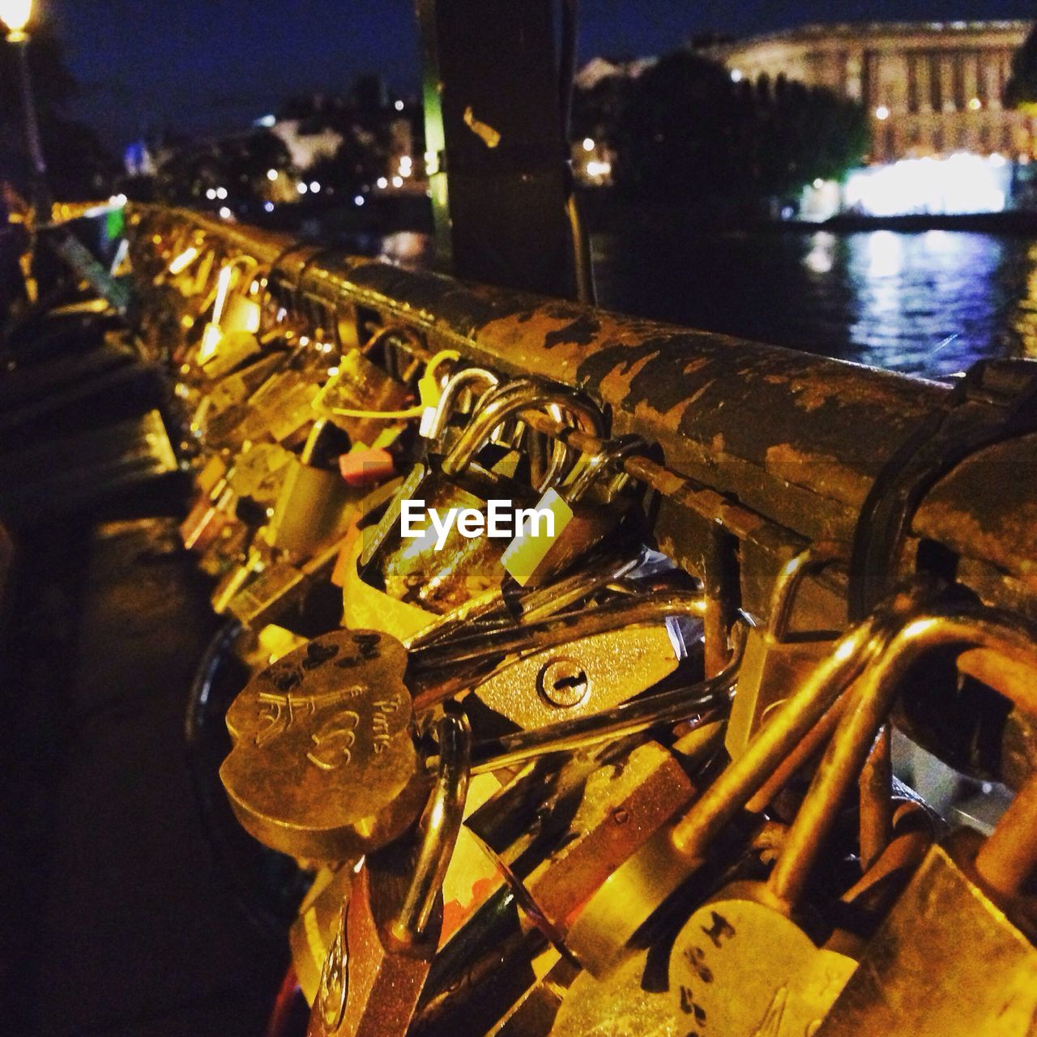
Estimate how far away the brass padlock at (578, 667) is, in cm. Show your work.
Edge pixels: (483, 704), (682, 641)
True size ~ 4.8 cm
Size in the image = sqrt((682 - 483)**2 + (704 - 641)**2) = 209 px
Focal length ~ 1120 px
Depth = focal length * true size / size in the image = 1120 * 4.8 / 209 = 25.7 cm
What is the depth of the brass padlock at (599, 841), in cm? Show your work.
Edge pixels: (674, 757), (534, 900)
True size ~ 4.0 cm
Size in the image = sqrt((674 - 534)**2 + (900 - 757)**2) = 200 px
Depth = focal length * true size / size in the image = 1120 * 4.0 / 200 = 22.4 cm
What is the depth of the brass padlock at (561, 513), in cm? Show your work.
Edge pixels: (633, 436), (511, 578)
True size ~ 4.4 cm
Size in the image = sqrt((633 - 511)**2 + (578 - 436)**2) = 187 px
Depth = focal length * true size / size in the image = 1120 * 4.4 / 187 = 26.4 cm
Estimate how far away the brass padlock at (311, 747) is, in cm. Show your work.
Edge pixels: (331, 631), (331, 864)
True size ~ 4.3 cm
Size in the image = 864 - 631 = 233 px
Depth = focal length * true size / size in the image = 1120 * 4.3 / 233 = 20.7 cm
